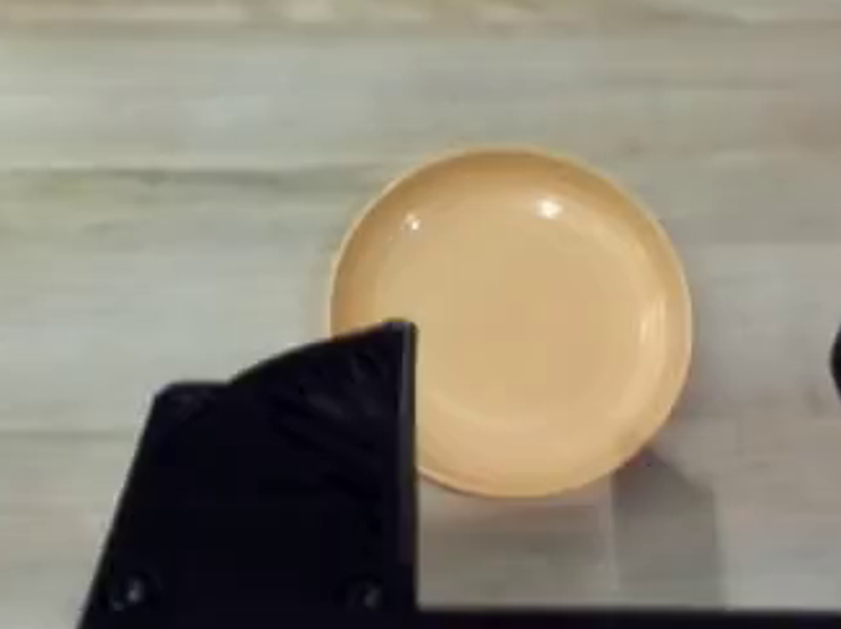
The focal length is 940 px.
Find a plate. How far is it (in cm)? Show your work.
Location: (506, 248)
Edges: (425, 165), (615, 466)
Size in the image = sqrt((615 - 425)**2 + (466 - 165)**2) = 356 px
Physical size ~ 17.5 cm
Distance from the camera = focal length * physical size / size in the image = 940 * 17.5 / 356 = 46.2 cm
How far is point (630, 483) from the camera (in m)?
0.450
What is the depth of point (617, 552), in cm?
44.0
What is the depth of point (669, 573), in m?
0.438
